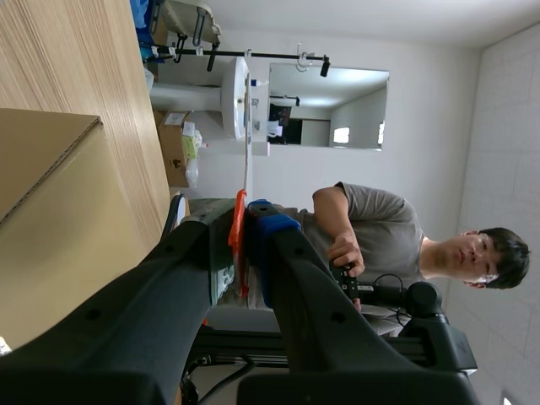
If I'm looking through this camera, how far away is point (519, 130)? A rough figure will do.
Point (519, 130) sits about 1.8 m away.
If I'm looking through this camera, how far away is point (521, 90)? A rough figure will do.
Point (521, 90) sits about 1.8 m away.
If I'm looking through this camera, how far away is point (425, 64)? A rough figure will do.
Point (425, 64) sits about 2.1 m away.
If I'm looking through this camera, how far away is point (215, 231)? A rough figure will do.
Point (215, 231) sits about 0.1 m away.
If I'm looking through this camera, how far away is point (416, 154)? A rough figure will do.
Point (416, 154) sits about 2.2 m away.
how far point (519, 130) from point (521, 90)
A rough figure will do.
Estimated: 0.2 m.
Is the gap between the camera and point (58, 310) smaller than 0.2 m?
yes
